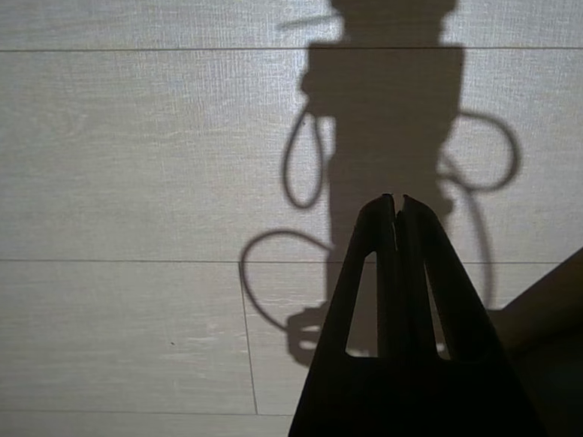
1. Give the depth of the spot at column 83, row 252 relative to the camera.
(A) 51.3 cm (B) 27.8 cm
A
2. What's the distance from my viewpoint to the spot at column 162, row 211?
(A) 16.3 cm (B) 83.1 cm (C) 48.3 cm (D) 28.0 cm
C
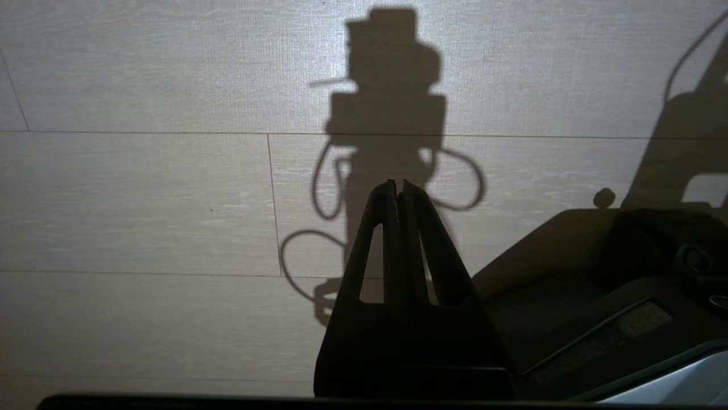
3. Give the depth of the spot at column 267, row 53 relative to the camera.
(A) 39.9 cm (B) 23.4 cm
A
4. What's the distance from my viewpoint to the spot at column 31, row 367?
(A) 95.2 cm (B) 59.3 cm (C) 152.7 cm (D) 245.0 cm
B
